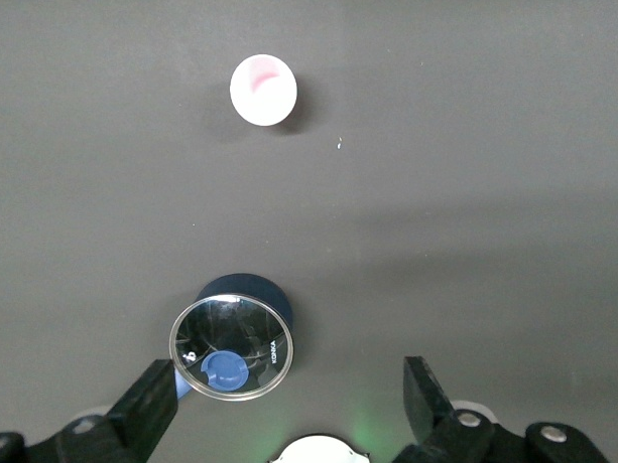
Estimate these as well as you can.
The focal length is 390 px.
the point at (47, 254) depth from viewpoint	59.4 centimeters
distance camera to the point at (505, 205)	56.5 centimeters
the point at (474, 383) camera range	65.4 centimeters
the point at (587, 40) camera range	49.8 centimeters
